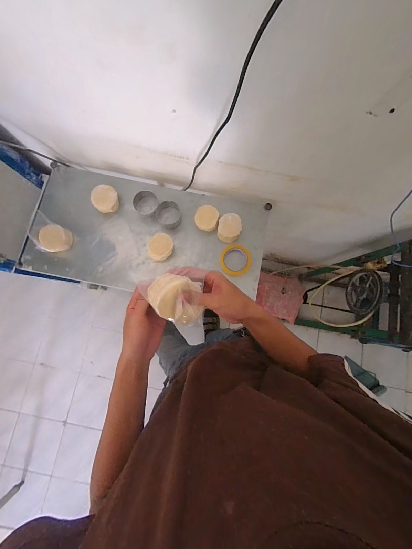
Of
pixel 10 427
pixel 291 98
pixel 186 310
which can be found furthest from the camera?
pixel 10 427

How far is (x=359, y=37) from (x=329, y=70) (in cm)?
5.0

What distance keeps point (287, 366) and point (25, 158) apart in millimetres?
1013

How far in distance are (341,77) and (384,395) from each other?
177.0 centimetres

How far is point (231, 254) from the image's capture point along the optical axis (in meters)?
0.728

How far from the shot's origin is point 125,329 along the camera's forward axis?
36.7 centimetres

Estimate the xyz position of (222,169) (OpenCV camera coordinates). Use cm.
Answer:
(5.0, -30.8, 62.3)

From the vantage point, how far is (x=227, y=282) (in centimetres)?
37.3

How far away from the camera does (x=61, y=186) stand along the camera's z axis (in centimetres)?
76.0

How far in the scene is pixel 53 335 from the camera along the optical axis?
1426 mm

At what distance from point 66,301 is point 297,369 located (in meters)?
1.513

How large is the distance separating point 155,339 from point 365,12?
62.6cm

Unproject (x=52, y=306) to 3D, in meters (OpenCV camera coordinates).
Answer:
(-1.031, 0.214, 1.433)

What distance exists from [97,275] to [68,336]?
990 millimetres

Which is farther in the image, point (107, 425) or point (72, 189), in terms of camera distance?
point (72, 189)

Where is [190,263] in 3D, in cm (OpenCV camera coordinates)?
(-5.2, -3.7, 72.5)

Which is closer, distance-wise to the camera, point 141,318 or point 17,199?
point 141,318

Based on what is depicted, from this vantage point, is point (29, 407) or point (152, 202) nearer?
point (152, 202)

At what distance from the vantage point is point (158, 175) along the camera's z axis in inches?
28.30

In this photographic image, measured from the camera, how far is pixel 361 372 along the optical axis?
4.840 feet

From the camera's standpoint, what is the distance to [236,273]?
2.315 feet

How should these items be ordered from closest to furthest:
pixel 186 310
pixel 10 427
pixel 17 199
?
pixel 186 310 → pixel 17 199 → pixel 10 427

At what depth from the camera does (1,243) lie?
71.8cm
